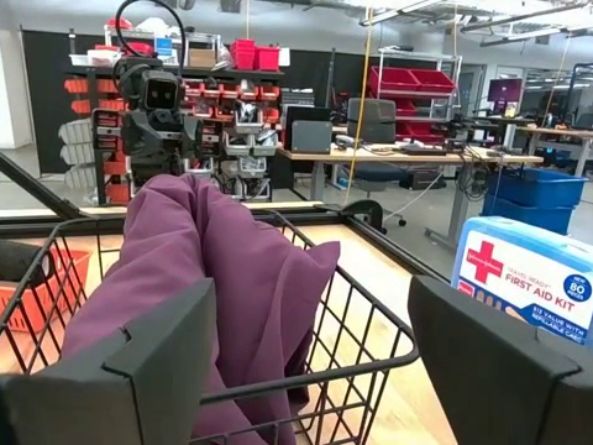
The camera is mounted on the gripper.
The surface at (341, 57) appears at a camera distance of 194.9 in.
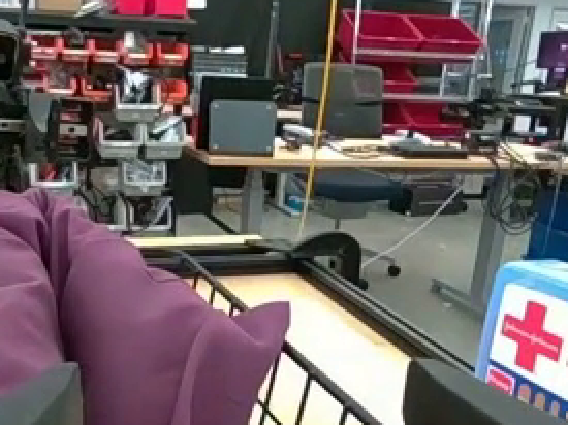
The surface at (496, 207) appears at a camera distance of 122.2 in.
